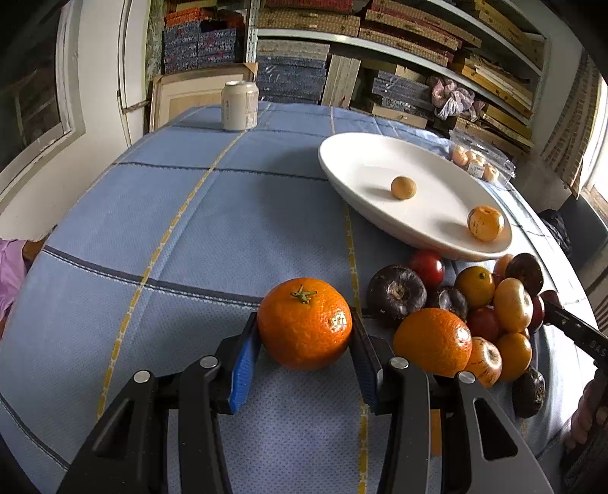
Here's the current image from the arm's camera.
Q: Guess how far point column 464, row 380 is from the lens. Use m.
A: 0.060 metres from the camera.
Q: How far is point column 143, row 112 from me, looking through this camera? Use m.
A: 0.971 metres from the camera.
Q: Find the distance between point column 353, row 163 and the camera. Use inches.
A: Somewhere near 11.1 inches.
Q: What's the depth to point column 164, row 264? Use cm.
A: About 15.8 centimetres.
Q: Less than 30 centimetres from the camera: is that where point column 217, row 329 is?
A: Yes
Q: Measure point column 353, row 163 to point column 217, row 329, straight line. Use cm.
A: The distance is about 25.2 centimetres.
